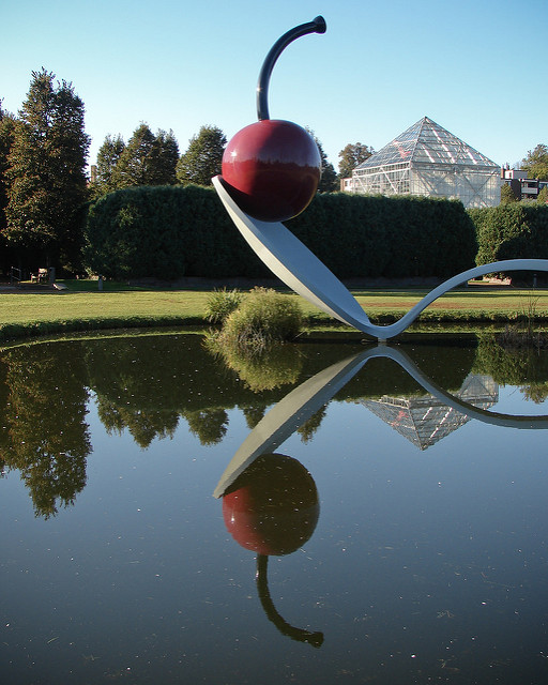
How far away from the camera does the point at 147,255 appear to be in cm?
2502

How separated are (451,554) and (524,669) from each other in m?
0.90

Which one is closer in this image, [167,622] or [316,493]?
[167,622]

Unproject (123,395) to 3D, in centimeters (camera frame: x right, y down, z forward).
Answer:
(-155, 55, 717)

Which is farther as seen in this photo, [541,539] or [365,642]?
[541,539]

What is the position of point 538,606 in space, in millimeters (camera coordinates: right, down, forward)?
(1121, 1116, 2945)

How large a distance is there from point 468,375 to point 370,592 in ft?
19.3

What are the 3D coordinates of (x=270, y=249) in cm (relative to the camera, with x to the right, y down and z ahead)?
(-5, -130, 980)

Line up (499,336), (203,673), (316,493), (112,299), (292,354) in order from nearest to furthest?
(203,673) → (316,493) → (292,354) → (499,336) → (112,299)

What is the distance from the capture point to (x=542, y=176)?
75188mm

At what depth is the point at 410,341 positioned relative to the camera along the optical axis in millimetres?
11781

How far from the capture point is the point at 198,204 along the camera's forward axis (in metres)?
25.7

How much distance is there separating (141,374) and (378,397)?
2947mm

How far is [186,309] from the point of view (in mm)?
15766

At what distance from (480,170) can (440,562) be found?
42.0m

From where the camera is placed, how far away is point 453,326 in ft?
46.8

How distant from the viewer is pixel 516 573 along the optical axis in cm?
324

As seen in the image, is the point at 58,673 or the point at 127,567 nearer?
the point at 58,673

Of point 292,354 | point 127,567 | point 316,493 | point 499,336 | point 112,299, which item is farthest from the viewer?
point 112,299

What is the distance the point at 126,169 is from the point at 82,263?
32.9ft

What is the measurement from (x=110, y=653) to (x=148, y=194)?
23.9 metres

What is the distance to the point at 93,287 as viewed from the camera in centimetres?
2355

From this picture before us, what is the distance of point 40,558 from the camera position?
11.1 ft
